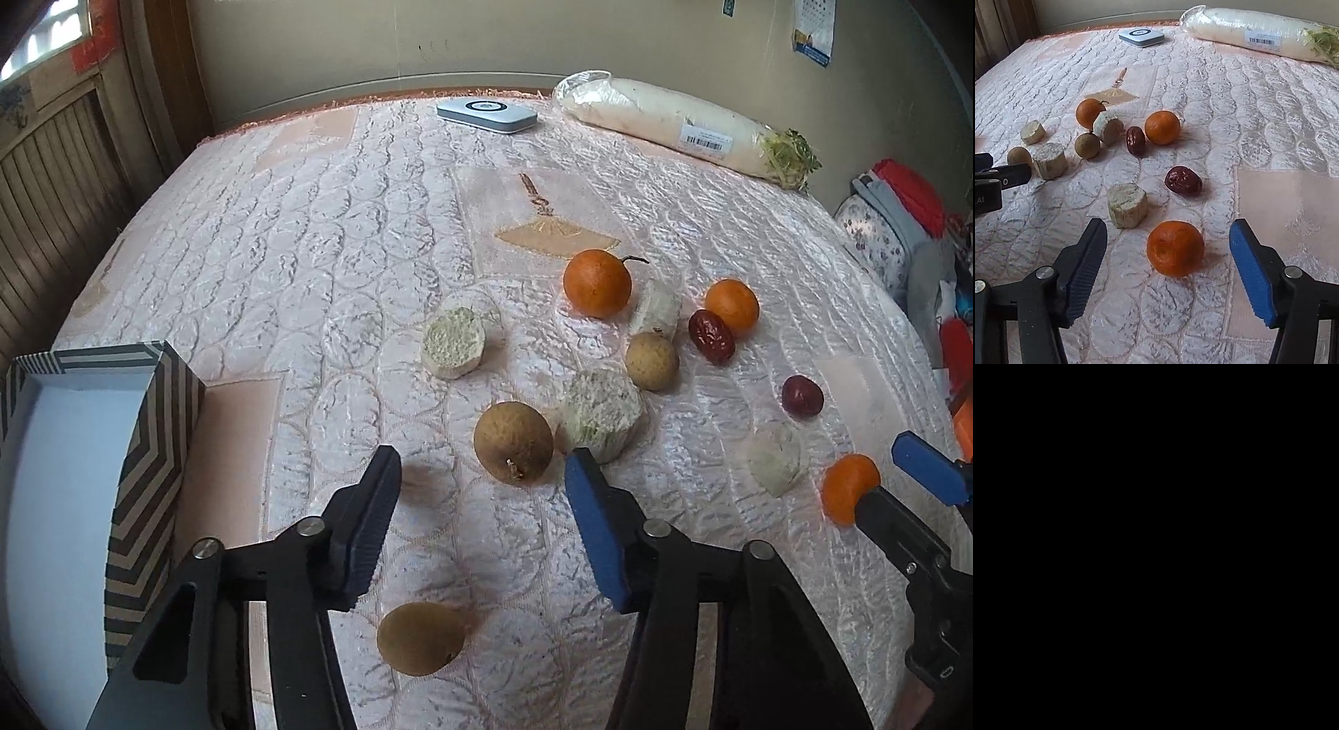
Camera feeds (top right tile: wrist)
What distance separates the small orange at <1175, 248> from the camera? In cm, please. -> Around 12.6 cm
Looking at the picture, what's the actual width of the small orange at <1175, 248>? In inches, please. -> Around 1.3 in
